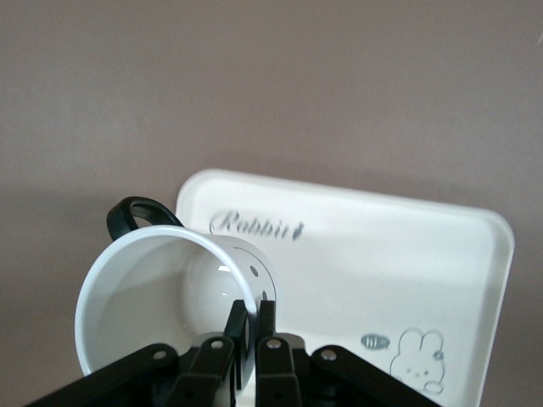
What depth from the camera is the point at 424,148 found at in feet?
0.98

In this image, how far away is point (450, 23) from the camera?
28.8cm

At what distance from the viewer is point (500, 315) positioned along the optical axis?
0.31 m

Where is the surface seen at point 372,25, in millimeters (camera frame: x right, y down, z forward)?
(88, -161, 289)

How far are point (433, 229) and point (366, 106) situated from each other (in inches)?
5.04

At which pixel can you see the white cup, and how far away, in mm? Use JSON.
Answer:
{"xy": [143, 288], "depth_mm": 193}

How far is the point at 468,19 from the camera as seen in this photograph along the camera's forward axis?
0.944 feet

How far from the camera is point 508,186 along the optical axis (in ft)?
0.98

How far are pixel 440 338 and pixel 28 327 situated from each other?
0.40 metres

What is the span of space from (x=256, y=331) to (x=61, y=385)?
306 millimetres

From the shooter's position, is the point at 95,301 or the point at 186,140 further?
the point at 186,140

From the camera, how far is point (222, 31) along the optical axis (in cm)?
29.2

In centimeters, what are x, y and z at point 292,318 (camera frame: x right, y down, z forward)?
(1.7, 10.5, 31.0)

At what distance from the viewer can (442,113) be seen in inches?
11.62

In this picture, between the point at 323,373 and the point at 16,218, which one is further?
the point at 16,218

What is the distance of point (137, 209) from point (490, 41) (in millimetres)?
327

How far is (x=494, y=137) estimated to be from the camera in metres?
0.30

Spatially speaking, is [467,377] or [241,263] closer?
[241,263]
